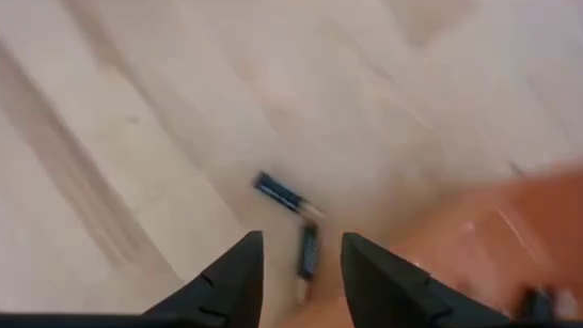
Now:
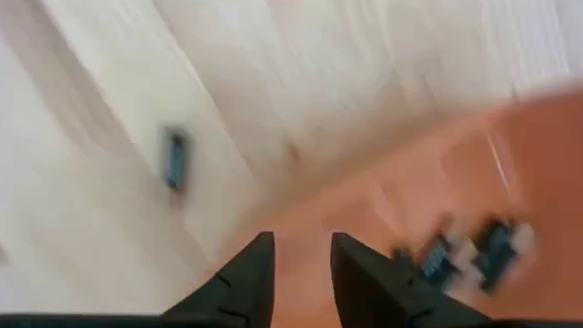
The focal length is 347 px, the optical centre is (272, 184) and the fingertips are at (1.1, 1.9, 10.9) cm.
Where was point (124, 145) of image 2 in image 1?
[155, 260]
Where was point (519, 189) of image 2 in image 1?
[547, 258]
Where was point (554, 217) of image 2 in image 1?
out of view
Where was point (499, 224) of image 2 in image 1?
[534, 294]
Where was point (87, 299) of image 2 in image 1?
out of view
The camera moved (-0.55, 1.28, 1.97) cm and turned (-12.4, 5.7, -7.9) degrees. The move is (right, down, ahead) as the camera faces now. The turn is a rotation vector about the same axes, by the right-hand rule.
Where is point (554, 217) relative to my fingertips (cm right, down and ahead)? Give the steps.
Match in image 1: out of view, so can't triangulate
Depth by eye ≈ 21.5 cm
Right of the camera ≈ 17.7 cm
Down from the camera ≈ 2.1 cm
From the fingertips = (right, down, depth) - fingertips = (17.7, 2.1, 21.5) - (1.1, 1.9, 10.9) = (16.6, 0.2, 10.6) cm
Between the fingers? no
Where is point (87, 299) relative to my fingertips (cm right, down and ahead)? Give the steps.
Match in image 1: out of view, so can't triangulate
Depth by eye ≈ 19.4 cm
Right of the camera ≈ -10.5 cm
Down from the camera ≈ 6.5 cm
From the fingertips = (right, down, depth) - fingertips = (-10.5, 6.5, 19.4) - (1.1, 1.9, 10.9) = (-11.6, 4.6, 8.5) cm
Between the fingers? no
